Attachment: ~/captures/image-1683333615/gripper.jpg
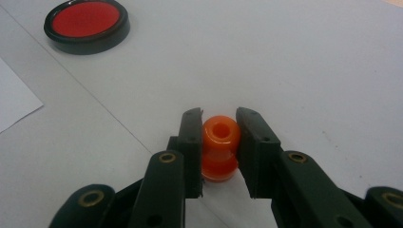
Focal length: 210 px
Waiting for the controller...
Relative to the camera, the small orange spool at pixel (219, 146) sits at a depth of 8.9 cm.
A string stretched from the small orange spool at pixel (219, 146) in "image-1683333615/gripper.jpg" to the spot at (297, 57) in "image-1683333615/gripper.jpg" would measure 13.3 cm.
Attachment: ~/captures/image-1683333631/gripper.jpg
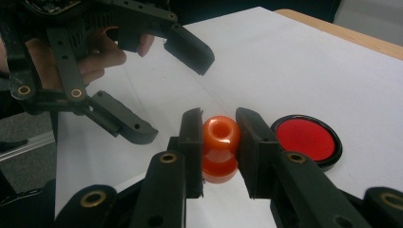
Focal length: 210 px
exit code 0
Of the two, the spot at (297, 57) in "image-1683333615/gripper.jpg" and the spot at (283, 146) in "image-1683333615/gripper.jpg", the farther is the spot at (297, 57) in "image-1683333615/gripper.jpg".
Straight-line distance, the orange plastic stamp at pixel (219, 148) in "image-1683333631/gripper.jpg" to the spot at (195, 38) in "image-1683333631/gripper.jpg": 9.7 cm.
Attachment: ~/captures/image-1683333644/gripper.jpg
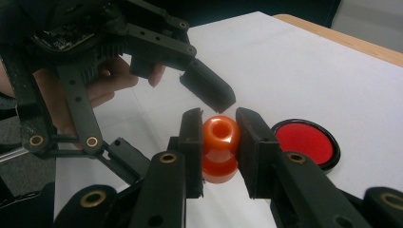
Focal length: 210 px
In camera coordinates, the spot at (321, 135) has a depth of 21.8 cm.
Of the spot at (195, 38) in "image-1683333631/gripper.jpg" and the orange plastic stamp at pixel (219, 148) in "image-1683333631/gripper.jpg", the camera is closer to the orange plastic stamp at pixel (219, 148) in "image-1683333631/gripper.jpg".
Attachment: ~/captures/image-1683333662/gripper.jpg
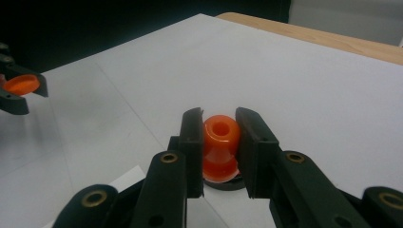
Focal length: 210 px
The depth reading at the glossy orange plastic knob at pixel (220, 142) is 8.9 cm.
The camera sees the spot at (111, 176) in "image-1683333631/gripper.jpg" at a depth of 20.7 cm.
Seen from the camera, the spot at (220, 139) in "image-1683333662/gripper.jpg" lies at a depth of 9.0 cm.
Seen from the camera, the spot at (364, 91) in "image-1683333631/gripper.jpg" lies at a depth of 27.7 cm.
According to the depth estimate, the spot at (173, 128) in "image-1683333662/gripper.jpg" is 24.0 cm from the camera.
